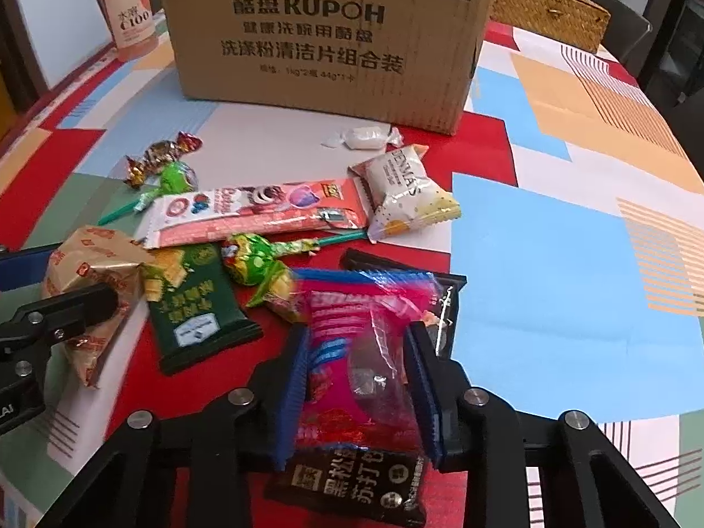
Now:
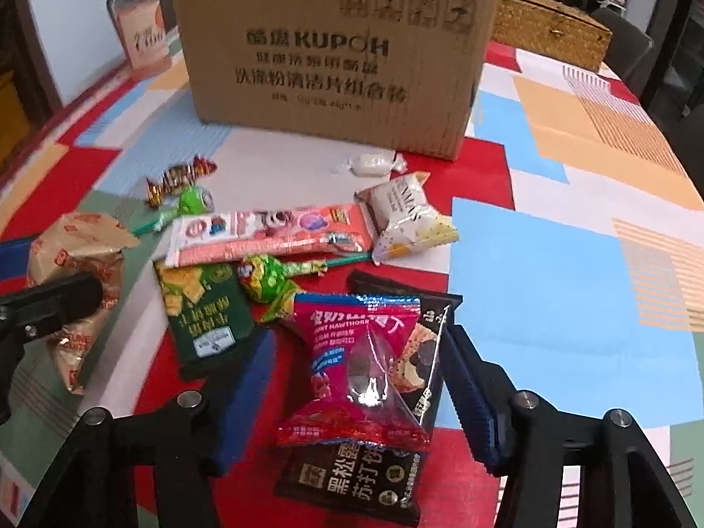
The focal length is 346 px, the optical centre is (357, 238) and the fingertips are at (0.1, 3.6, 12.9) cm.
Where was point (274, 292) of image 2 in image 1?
[261, 274]
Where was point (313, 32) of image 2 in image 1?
out of view
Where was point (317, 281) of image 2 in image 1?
[308, 261]
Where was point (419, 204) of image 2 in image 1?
[418, 177]
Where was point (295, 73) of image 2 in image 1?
[284, 43]
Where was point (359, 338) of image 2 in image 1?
[361, 324]
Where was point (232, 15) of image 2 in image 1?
out of view
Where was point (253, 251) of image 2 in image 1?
[238, 230]
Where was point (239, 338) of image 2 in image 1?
[224, 325]
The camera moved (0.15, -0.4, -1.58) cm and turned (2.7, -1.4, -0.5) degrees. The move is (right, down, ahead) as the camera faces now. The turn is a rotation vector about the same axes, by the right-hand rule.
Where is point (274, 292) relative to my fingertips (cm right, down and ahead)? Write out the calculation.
Match in image 1: (261, 274)
Lens distortion: small
With the camera's turn undone = (261, 274) rotated by (-2.7, 1.4, 0.5) degrees = (269, 289)
Parallax in x = 269 - 274 = -5 px, too small to triangulate
Estimated depth ≈ 17.7 cm
Right of the camera = (x - centre x) · depth / focal length = (274 - 357) · 17.7 / 346 = -4.2 cm
Down from the camera = (y - centre y) · depth / focal length = (292 - 238) · 17.7 / 346 = 2.8 cm
From the fingertips = (right, down, depth) - fingertips = (-4.2, 2.8, 17.7) - (0.1, 3.6, 12.9) = (-4.3, -0.8, 4.8) cm
If I closed now, would that point be between the fingertips? no
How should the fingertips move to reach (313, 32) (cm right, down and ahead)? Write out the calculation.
Match in image 1: out of view, so can't triangulate
Estimated depth ≈ 19.9 cm
Right of the camera ≈ -2.9 cm
Down from the camera ≈ -13.7 cm
From the fingertips = (right, down, depth) - fingertips = (-2.9, -13.7, 19.9) - (0.1, 3.6, 12.9) = (-3.0, -17.3, 7.0) cm
If I closed now, would that point be between the fingertips? no
